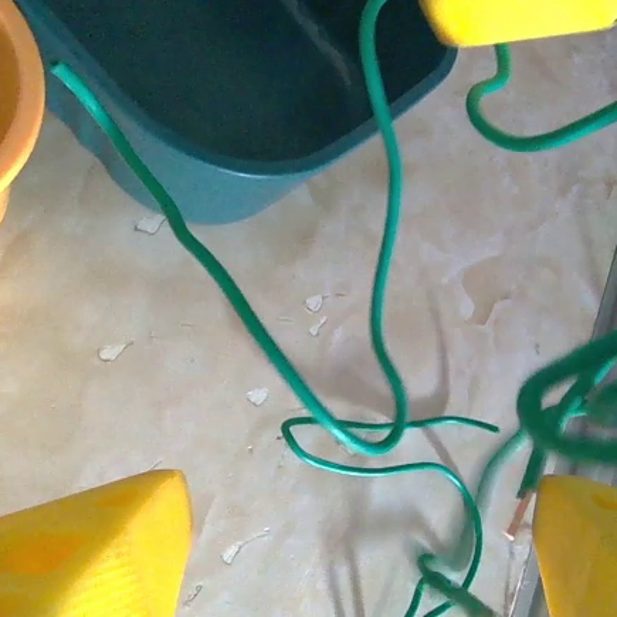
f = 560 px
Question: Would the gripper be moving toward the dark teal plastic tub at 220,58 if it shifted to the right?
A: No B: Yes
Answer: A

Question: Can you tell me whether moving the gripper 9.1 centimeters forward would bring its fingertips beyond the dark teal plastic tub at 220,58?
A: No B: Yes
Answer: A

